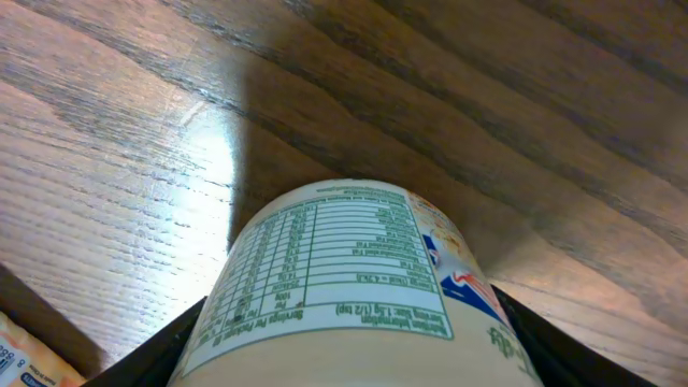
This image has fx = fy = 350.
Q1. Work out how far the point at (245,144) is from the camera's viewpoint.
1. 32 centimeters
2. 17 centimeters
3. 9 centimeters
A1. 3.

Q2. Of the point at (120,92) and the point at (109,326), which one is farther from the camera?
1. the point at (109,326)
2. the point at (120,92)
A2. 1.

Q3. How distant is the point at (120,92) from the point at (109,326)?
1. 6 centimeters
2. 12 centimeters
3. 4 centimeters
4. 8 centimeters
A3. 4.

Q4. Tell me the distance from the viewpoint to the point at (506,127).
1. 8 centimeters
2. 4 centimeters
A4. 1.

